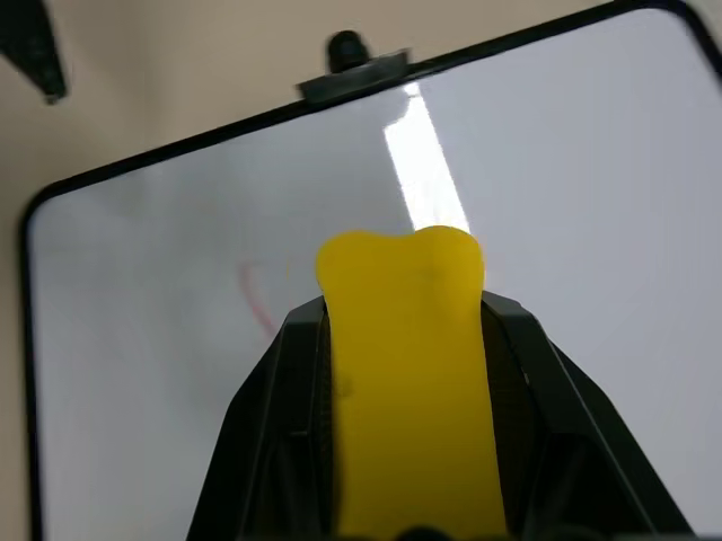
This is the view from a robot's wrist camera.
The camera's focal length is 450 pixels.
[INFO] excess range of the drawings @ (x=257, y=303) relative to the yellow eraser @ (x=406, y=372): 1.4 inches
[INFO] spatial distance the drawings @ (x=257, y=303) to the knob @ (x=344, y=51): 2.9 inches
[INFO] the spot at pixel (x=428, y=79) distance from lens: 4.9 inches
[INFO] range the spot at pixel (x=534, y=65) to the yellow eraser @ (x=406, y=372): 3.7 inches
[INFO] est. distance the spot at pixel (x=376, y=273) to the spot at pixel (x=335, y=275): 0.3 inches
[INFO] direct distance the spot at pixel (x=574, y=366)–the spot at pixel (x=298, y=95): 4.0 inches
